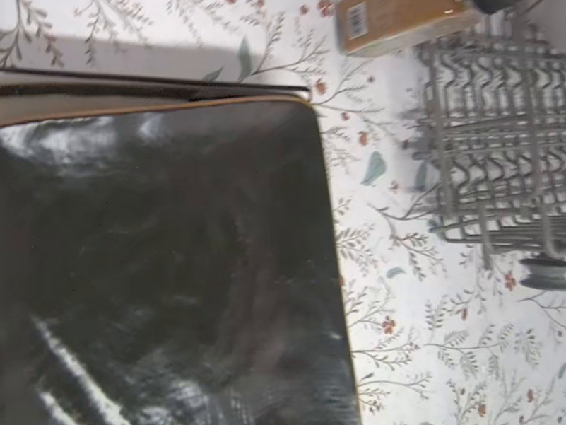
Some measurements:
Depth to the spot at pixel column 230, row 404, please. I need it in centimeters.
Depth: 25.1cm.
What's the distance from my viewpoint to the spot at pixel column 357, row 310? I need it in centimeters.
Looks like 40.1cm.
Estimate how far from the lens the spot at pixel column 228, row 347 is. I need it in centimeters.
Roughly 25.0cm.
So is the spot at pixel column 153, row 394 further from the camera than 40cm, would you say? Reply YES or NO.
NO
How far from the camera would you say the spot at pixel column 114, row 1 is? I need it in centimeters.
Close to 25.9cm.
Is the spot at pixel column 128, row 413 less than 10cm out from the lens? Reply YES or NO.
NO
